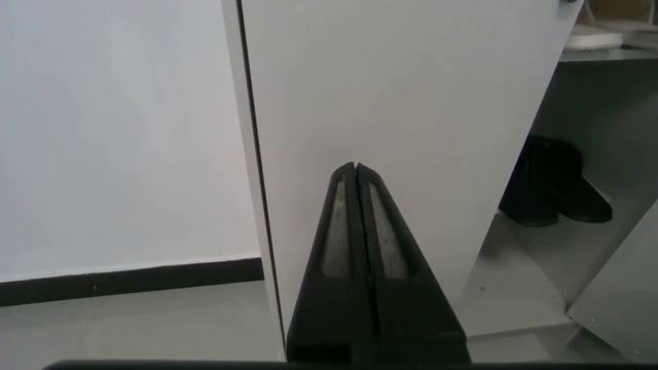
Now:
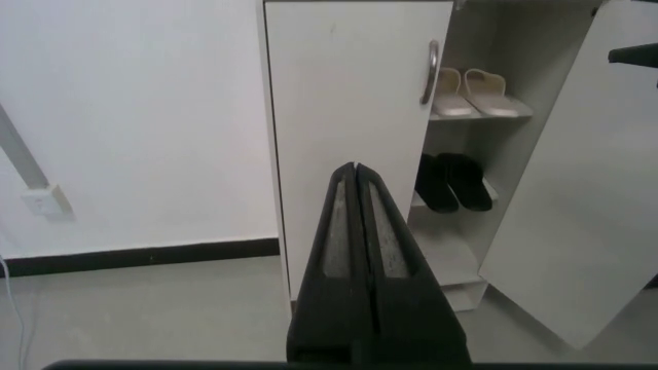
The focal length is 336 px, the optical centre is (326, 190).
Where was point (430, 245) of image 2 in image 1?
[485, 268]
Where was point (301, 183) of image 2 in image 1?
[307, 179]
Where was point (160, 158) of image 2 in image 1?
[89, 144]
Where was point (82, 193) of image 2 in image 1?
out of view
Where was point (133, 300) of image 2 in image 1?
[60, 352]
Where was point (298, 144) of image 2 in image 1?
[301, 98]
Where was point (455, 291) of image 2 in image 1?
[522, 333]
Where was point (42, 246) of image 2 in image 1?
out of view
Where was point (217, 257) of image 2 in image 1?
[186, 284]
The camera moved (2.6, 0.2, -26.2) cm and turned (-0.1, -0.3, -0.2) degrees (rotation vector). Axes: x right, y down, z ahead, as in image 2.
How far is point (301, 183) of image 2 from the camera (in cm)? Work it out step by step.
Same point in image 1: (307, 179)
Lens distortion: small
Corrected for the turn = (307, 179) rotated by (0.1, 0.3, 0.2) degrees = (309, 178)
Disparity in x = 309 − 301 = 8 px, too small to triangulate
Depth ≈ 55.0 cm
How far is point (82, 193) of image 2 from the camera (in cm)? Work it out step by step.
Same point in image 1: out of view, so can't triangulate
Depth ≈ 78.4 cm
